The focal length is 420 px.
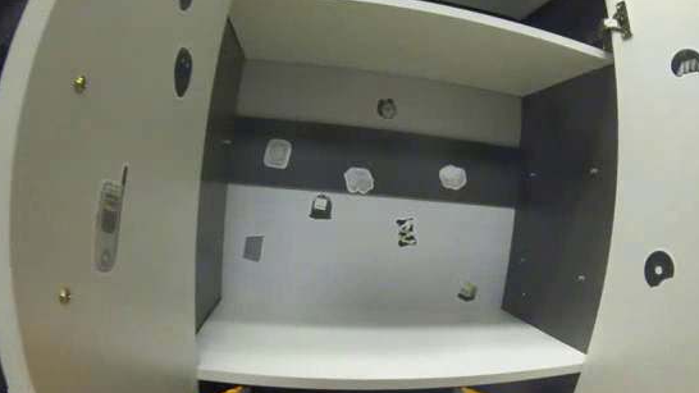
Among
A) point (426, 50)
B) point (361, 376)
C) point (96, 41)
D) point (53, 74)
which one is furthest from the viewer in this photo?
point (426, 50)

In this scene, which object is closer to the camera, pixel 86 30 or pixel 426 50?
pixel 86 30

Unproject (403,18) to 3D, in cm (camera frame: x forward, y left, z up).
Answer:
(42.5, -6.1, 23.2)

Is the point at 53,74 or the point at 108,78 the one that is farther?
the point at 108,78

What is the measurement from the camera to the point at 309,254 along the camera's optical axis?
0.63m

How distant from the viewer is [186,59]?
0.25 m

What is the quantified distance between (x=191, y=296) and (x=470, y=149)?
50.3 centimetres

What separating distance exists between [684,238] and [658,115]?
15.1 centimetres

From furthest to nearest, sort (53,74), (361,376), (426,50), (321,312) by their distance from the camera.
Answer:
(321,312) > (426,50) > (361,376) > (53,74)

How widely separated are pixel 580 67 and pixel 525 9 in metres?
0.21

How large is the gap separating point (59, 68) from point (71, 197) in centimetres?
5.7

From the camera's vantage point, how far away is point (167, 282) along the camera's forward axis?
26.0cm

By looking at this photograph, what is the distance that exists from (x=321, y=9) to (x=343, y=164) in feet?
0.93

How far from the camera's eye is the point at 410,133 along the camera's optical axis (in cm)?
63.9

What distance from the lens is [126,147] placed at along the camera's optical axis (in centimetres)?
18.3

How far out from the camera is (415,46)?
506mm

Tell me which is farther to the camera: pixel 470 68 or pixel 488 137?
pixel 488 137

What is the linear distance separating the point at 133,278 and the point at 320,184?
1.439 ft

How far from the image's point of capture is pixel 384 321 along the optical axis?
556 millimetres

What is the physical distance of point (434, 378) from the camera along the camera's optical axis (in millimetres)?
357

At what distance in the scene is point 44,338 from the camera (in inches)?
4.33

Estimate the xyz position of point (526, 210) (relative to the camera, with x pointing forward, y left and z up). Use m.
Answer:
(0.619, -0.287, -0.023)

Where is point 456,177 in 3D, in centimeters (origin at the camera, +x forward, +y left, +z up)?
(64.8, -17.4, 3.6)
